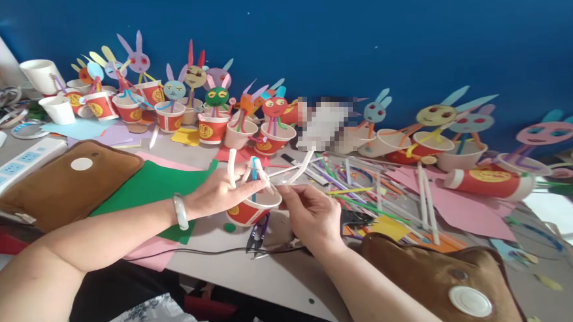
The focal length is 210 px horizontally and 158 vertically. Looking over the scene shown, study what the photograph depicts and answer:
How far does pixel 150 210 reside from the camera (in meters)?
0.237

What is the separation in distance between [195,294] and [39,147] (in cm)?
81.3

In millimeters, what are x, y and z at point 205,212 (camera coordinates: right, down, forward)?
(-98, 92, 262)

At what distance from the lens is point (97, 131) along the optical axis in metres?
0.388

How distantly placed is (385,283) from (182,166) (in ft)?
1.195

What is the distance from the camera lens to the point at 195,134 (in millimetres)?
510

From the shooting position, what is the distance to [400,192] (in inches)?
23.51

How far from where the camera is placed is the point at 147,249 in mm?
263

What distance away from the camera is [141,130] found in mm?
444

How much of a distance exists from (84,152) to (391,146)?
66.9 cm

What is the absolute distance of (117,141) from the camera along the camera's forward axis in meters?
0.385

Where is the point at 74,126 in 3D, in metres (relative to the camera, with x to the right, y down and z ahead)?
(-0.502, -0.123, 0.364)

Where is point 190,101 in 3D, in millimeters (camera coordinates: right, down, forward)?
(-221, -204, 486)

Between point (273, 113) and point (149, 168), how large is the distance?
0.310 m

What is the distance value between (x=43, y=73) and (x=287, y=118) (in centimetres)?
59.0

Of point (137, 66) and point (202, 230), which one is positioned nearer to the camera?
point (202, 230)

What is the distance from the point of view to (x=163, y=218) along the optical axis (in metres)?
0.238

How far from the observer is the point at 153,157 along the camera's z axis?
397mm

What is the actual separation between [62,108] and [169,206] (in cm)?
44.1
